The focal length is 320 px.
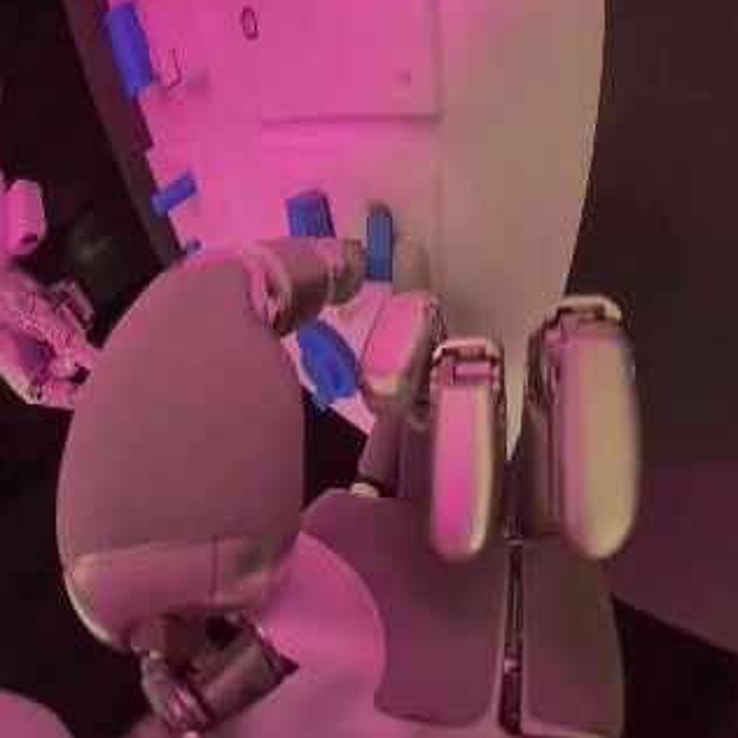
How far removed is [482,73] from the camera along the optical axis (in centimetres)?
8.1

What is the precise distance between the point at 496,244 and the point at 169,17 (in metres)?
0.203

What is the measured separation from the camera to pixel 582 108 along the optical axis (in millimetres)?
72

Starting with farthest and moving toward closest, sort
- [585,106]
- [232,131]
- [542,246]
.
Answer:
[232,131]
[542,246]
[585,106]

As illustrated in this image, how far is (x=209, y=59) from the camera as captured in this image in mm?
133

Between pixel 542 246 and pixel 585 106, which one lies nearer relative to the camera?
pixel 585 106

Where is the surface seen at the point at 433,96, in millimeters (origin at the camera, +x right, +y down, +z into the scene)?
(24, -73, 91)

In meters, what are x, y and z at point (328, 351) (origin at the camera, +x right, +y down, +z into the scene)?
(-0.029, -0.010, 0.224)

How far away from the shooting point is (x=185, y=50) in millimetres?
125

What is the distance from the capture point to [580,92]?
6.9 cm

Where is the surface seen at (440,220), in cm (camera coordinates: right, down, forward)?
(3.0, -4.8, 12.3)

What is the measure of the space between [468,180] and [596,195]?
0.047 m

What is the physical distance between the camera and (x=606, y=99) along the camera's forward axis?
0.218 ft

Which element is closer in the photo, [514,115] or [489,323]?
[514,115]

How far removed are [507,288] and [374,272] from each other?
0.185 ft

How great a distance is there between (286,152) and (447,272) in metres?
0.096

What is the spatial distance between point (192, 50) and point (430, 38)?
0.147m

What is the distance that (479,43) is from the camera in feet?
0.248

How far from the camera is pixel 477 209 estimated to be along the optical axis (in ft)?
0.366

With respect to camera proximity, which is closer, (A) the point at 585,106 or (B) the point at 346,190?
(A) the point at 585,106

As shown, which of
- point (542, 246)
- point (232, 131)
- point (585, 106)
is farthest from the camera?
point (232, 131)

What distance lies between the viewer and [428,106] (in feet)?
0.308

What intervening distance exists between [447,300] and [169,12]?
0.669 ft
